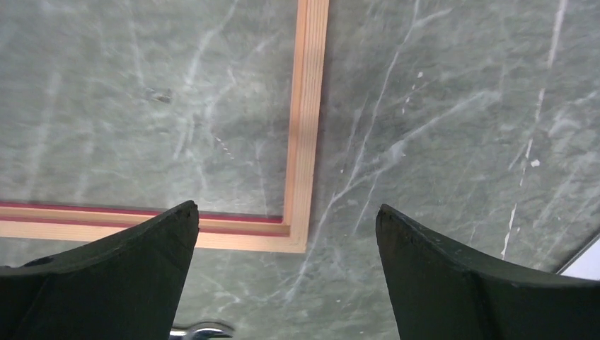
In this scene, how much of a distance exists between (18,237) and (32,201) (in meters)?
0.038

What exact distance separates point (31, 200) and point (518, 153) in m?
0.406

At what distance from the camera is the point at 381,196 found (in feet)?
0.847

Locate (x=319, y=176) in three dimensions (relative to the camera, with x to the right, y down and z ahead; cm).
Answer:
(1.7, 0.4, 25.3)

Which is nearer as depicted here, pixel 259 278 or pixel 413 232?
pixel 413 232

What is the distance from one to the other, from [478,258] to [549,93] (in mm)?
234

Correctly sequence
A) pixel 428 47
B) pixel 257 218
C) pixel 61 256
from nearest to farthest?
pixel 61 256
pixel 428 47
pixel 257 218

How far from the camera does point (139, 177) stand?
9.71 inches

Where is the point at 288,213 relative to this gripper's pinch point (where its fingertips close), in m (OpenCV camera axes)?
(-0.003, 0.017, 0.104)

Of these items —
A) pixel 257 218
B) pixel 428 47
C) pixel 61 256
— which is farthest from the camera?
pixel 257 218

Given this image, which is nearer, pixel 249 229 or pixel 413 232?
pixel 413 232

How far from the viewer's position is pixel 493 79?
0.236 meters

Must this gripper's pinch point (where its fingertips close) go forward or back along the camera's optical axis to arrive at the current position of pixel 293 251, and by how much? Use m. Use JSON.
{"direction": "forward", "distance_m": 0.098}

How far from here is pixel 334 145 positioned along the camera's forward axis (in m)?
0.245

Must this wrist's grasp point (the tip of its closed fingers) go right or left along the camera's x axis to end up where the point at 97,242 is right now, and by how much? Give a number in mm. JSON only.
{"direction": "left", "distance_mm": 56}

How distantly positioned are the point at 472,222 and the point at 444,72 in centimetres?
13.2

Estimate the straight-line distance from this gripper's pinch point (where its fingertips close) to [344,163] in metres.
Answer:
0.112

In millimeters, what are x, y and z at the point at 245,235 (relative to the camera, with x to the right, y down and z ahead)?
(-42, 51, 243)

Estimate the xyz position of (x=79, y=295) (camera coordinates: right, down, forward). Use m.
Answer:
(-0.050, 0.028, 0.068)

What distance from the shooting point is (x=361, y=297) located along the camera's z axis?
28.5 centimetres

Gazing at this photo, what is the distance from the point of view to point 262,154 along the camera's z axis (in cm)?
24.5

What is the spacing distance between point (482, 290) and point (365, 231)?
207 millimetres

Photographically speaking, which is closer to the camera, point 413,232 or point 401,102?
point 413,232

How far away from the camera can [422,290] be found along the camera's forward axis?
93 millimetres

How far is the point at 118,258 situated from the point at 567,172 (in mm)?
330

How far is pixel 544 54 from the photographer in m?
0.232

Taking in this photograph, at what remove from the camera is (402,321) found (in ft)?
0.363
